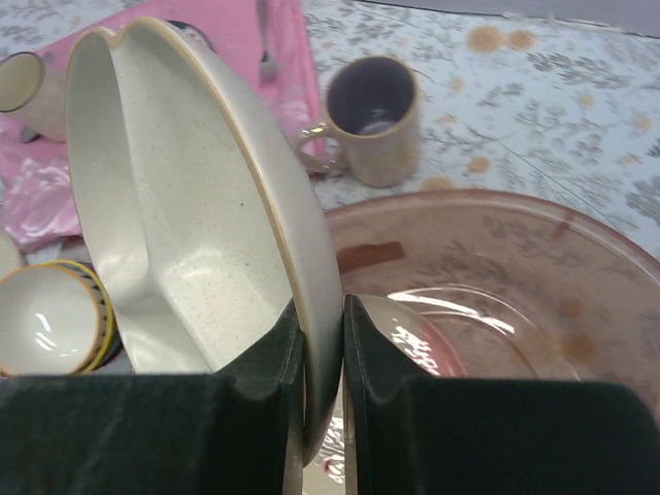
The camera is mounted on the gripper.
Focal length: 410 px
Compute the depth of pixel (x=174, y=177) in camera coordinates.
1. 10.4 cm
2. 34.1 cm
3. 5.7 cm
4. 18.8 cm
4. 18.8 cm
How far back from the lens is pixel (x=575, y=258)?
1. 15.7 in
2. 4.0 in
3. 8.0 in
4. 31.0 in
1. 15.7 in
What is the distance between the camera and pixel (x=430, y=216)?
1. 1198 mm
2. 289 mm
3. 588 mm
2. 289 mm
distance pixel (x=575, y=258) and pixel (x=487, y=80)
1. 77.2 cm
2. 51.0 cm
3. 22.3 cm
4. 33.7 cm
3. 22.3 cm
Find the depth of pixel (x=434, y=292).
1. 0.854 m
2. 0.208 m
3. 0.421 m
3. 0.421 m
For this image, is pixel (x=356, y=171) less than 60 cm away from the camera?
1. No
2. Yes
2. Yes
